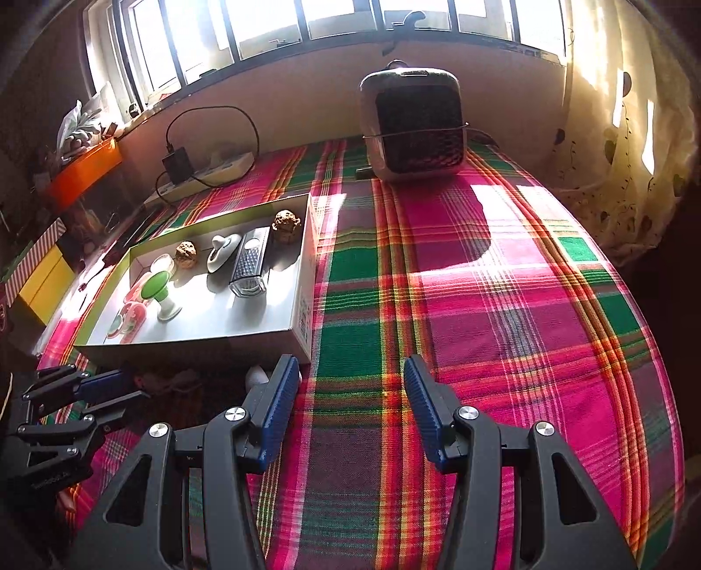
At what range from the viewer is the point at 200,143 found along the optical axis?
0.459m

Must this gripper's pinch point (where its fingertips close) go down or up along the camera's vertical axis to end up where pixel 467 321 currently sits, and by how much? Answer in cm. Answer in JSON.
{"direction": "up", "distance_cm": 1.9}

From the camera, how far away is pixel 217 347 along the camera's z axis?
13.8cm

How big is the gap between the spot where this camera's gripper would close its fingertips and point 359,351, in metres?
0.027

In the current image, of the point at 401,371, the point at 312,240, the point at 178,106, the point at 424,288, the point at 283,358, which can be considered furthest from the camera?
the point at 178,106

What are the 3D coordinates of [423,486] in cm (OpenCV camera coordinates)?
(3.5, 9.0, 9.9)

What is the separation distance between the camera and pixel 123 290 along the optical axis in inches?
9.24

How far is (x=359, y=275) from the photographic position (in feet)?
0.652

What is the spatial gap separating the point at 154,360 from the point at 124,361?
43 millimetres

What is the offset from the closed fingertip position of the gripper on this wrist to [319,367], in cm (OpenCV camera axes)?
(-1.8, 0.6, 2.3)

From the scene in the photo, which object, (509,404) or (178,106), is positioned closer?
(509,404)

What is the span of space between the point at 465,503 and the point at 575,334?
6.01 inches

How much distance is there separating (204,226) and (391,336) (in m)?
0.214

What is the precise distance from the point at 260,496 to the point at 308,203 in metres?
0.210

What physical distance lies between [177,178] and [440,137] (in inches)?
18.83

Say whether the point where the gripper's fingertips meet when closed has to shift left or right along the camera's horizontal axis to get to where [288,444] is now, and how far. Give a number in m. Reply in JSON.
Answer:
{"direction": "left", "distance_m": 0.033}

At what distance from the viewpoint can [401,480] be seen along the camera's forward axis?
10.3 cm

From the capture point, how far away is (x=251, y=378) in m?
0.128

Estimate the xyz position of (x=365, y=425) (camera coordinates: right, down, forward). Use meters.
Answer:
(0.008, 0.067, 0.126)

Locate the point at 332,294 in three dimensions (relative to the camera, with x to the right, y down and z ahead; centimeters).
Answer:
(-1.1, 0.0, 19.0)

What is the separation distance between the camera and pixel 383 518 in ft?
0.299

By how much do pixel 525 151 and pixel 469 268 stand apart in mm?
497

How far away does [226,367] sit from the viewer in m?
0.154

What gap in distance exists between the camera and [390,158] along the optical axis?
25.8 centimetres

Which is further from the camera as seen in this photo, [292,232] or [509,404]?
[292,232]

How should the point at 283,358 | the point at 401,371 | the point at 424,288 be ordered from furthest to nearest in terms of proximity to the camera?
the point at 424,288, the point at 401,371, the point at 283,358
